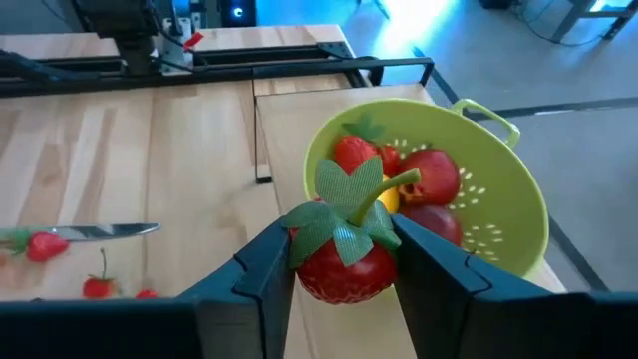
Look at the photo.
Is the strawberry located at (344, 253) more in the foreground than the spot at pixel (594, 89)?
Yes.
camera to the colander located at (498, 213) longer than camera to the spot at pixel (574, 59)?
No.
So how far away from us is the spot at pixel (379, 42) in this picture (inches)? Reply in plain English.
Relative to the camera, the spot at pixel (379, 42) sits at a depth of 94in.
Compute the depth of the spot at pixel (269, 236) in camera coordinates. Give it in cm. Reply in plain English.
Measured from the camera, the spot at pixel (269, 236) is 9cm away.
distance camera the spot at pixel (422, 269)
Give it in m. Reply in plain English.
Looking through the camera, the spot at pixel (422, 269) is about 0.08m away.
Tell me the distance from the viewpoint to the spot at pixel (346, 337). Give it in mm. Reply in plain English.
The spot at pixel (346, 337) is at a depth of 213mm.
